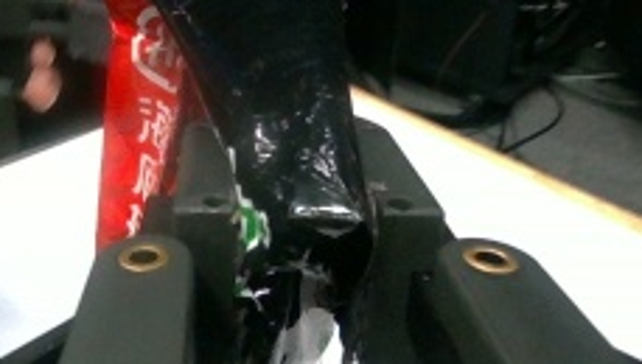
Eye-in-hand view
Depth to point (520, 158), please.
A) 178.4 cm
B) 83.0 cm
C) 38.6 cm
A)

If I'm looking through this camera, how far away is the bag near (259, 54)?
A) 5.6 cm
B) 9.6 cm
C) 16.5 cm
B)

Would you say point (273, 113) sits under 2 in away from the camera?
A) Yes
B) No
B)

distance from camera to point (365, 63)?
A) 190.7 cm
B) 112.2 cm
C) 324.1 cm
A)

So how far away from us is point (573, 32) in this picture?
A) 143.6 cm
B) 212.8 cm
B)

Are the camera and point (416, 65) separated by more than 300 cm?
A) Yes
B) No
B)

